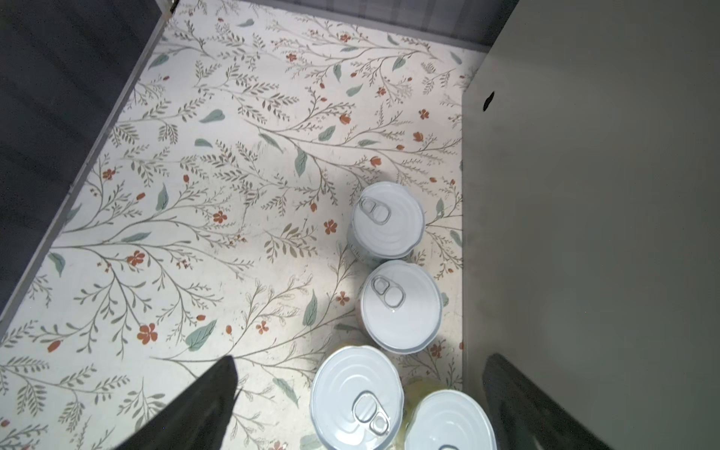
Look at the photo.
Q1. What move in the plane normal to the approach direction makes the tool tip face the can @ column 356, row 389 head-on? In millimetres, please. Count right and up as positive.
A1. -2, -113

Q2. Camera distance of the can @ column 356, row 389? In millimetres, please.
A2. 202

